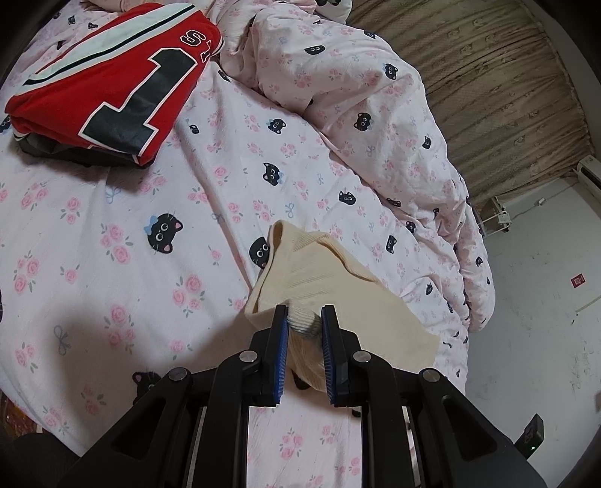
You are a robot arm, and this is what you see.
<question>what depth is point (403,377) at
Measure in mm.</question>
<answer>I'd estimate 71 millimetres.</answer>
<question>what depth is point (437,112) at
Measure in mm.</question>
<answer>I'd estimate 1424 millimetres.</answer>
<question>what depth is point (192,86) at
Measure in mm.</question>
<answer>I'd estimate 153 millimetres.</answer>
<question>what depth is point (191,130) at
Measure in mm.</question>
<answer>I'd estimate 225 millimetres.</answer>
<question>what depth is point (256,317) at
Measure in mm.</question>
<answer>I'd estimate 170 millimetres.</answer>
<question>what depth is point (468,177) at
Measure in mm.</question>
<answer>I'd estimate 1628 millimetres.</answer>
